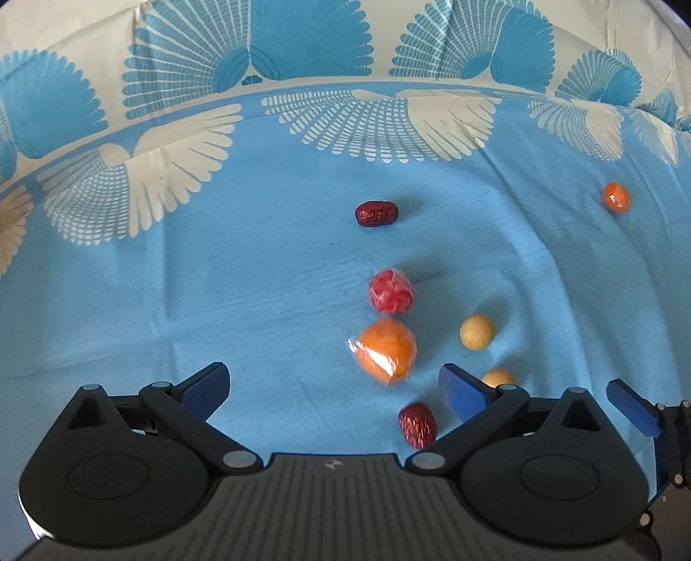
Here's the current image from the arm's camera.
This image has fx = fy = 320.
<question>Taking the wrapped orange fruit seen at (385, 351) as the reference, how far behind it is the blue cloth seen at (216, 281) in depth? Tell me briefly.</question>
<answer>The gap is 0.044 metres.</answer>
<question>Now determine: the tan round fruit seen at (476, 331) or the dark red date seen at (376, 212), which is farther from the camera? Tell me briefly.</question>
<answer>The more distant is the dark red date.</answer>
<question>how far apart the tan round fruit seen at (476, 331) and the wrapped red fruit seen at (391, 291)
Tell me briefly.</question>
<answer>About 0.065 metres apart.</answer>
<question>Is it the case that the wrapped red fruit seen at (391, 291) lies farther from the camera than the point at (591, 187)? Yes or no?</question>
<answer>no</answer>
